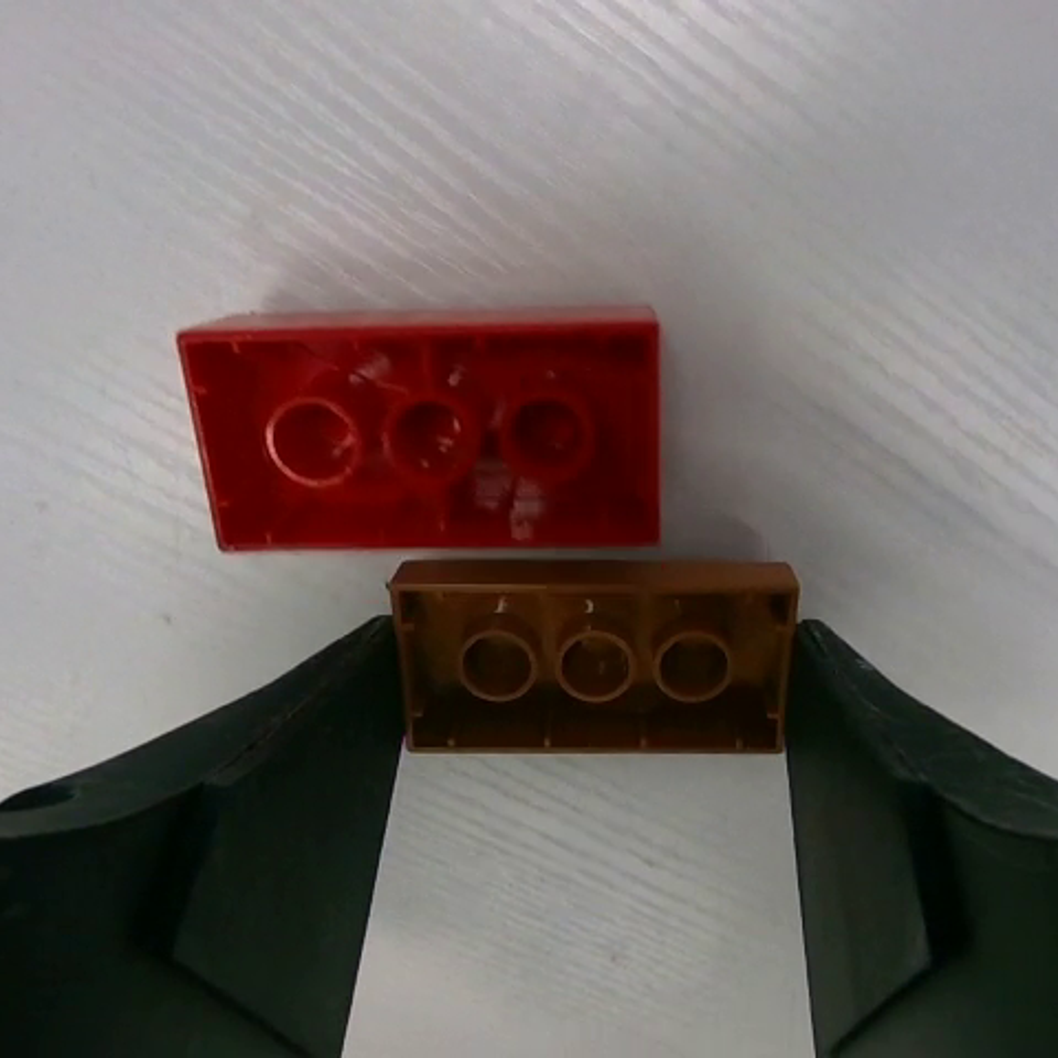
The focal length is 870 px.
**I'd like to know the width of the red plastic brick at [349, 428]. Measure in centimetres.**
3.2 cm

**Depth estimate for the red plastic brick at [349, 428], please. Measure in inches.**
4.6 in

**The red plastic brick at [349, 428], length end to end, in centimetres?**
6.2 cm

